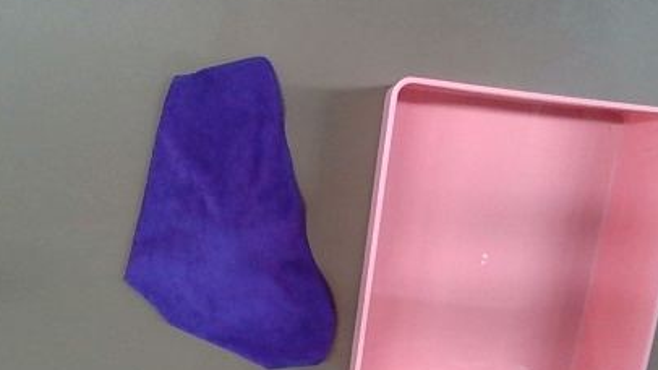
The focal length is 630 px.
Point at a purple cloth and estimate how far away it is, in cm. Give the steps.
Position in the image: (230, 219)
Edge pixels: (176, 77), (246, 359)
Size in pixels = √((246 − 176)² + (359 − 77)²) = 291 px
Actual size ≈ 26.9 cm
Distance from the camera = focal length × actual size / size in pixels = 630 × 26.9 / 291 = 58.2 cm
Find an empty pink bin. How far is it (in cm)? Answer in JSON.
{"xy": [367, 283], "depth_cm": 50.3}
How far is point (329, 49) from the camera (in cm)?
54.3
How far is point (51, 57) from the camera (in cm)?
53.5
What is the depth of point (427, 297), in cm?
59.0
